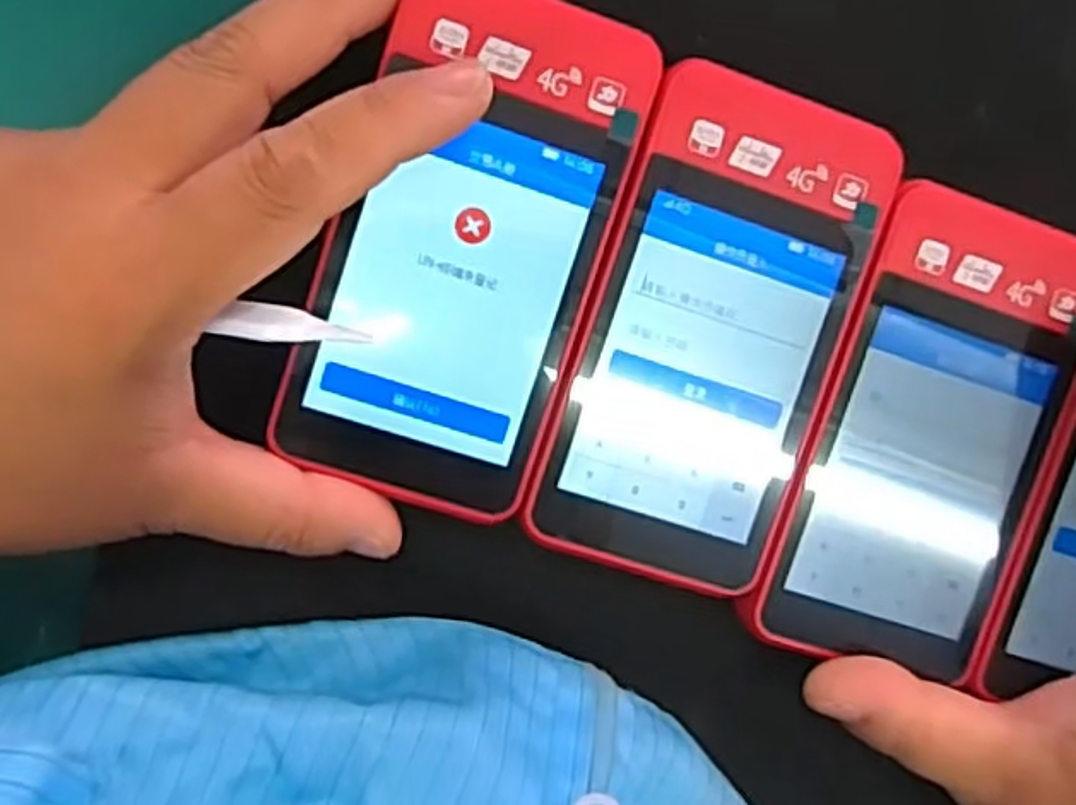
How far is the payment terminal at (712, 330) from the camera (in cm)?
25.0
